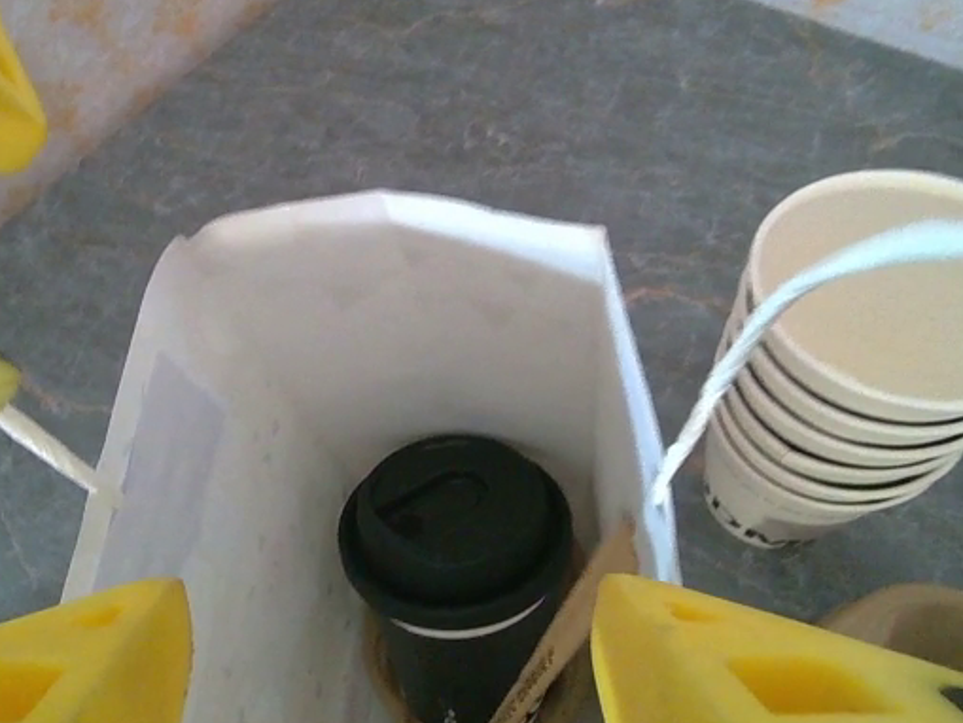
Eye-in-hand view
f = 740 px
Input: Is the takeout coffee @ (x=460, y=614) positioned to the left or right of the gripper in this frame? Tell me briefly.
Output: Compared with the jaws, the takeout coffee @ (x=460, y=614) is off to the right.
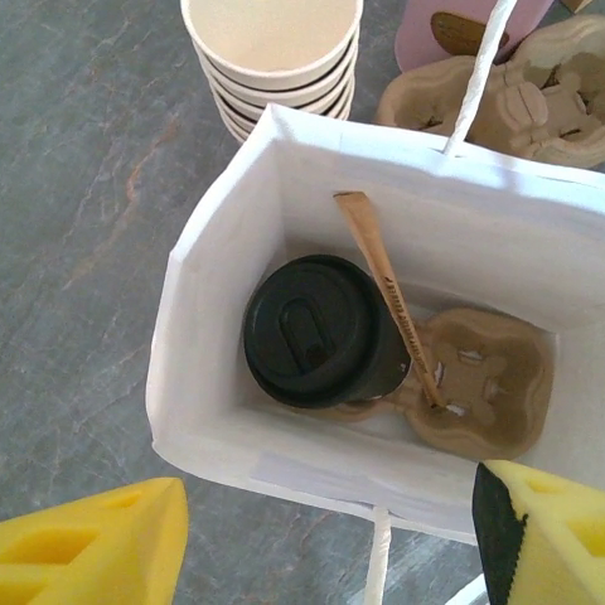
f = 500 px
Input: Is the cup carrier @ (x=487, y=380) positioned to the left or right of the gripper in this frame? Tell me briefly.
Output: Compared with the jaws, the cup carrier @ (x=487, y=380) is off to the right.
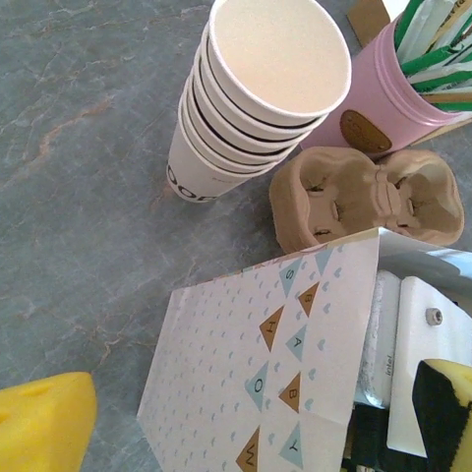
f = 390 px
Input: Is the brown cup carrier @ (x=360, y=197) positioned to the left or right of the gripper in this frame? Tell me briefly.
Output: Compared with the jaws, the brown cup carrier @ (x=360, y=197) is off to the right.
